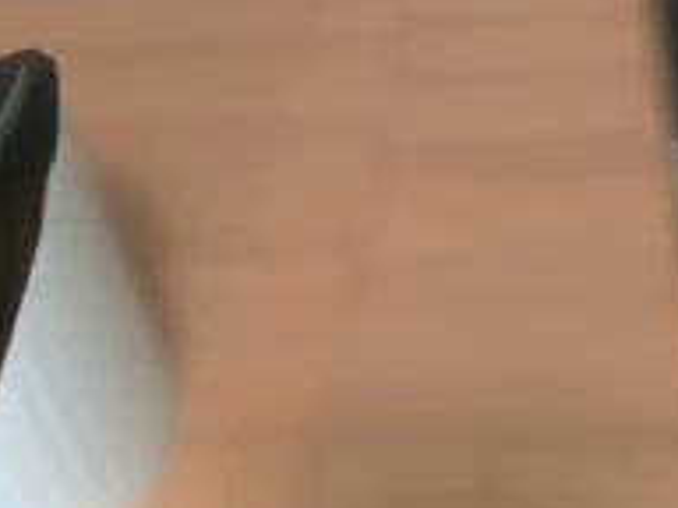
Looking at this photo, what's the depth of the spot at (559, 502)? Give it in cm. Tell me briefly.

The depth is 52.5 cm.

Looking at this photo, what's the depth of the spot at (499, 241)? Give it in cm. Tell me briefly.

The depth is 65.7 cm.

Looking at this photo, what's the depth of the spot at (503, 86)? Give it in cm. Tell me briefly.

The depth is 77.2 cm.

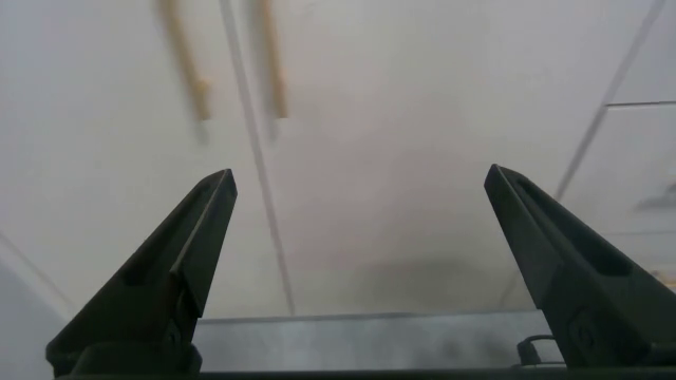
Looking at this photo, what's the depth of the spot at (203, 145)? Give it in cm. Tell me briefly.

The depth is 39.7 cm.

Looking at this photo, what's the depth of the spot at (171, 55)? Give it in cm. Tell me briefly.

The depth is 32.4 cm.

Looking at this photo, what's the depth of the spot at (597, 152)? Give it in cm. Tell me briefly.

The depth is 41.5 cm.

